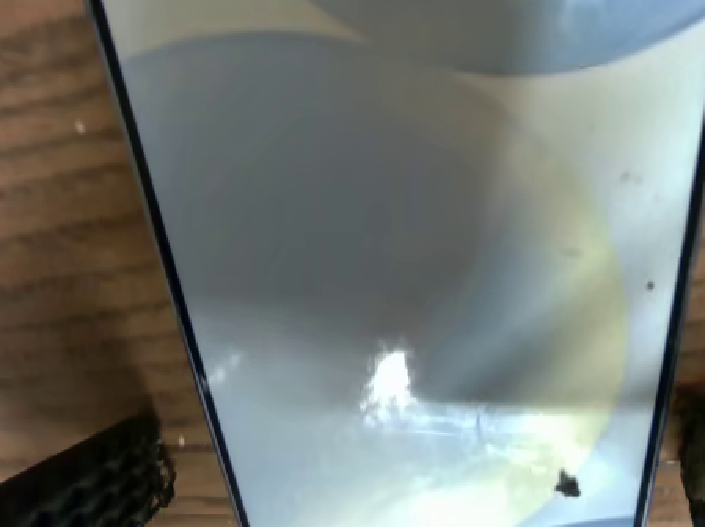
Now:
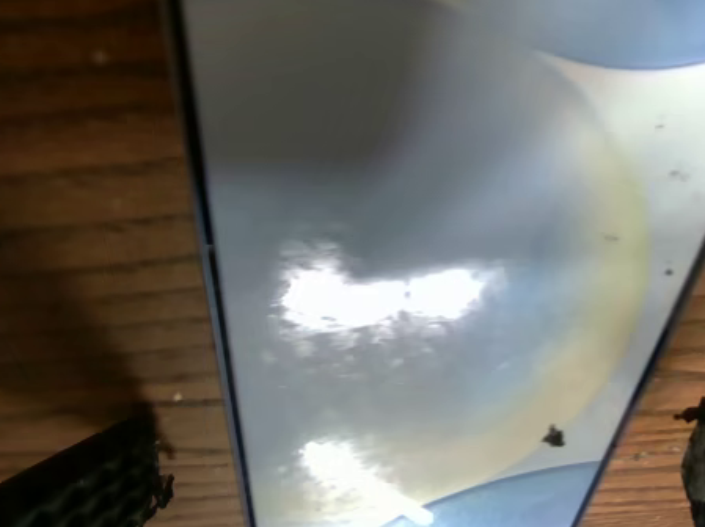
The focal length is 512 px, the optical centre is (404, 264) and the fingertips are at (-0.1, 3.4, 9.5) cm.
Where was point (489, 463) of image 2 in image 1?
[503, 516]
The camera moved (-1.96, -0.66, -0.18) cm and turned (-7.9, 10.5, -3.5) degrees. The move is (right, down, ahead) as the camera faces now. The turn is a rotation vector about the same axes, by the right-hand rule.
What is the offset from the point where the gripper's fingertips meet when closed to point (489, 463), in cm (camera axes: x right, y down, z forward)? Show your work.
Match in image 1: (503, 516)
Lens distortion: small
With the camera's turn undone = (503, 516) rotated by (7.9, -10.5, 3.5) degrees = (393, 433)
Shift in x = 393 - 489 = -96 px
Pixels from centre = 393 - 404 = -11 px
Depth = (focal length * move right - pixels from centre * move ahead) / shift = (512 * (-1.96) - (-11) * (-0.18)) / (-96) = (-1003.52 - 1.98) / (-96) = -1005.5 / (-96) = 10.5 cm
Right of the camera = (x - centre x) * depth / focal length = (489 - 404) * 10.5 / 512 = 1.7 cm
Down from the camera = (y - centre y) * depth / focal length = (463 - 264) * 10.5 / 512 = 4.1 cm
From the fingertips = (right, down, depth) - fingertips = (1.7, 4.1, 10.5) - (-0.1, 3.4, 9.5) = (1.8, 0.7, 1.0) cm
Is that point where the fingertips would close? yes
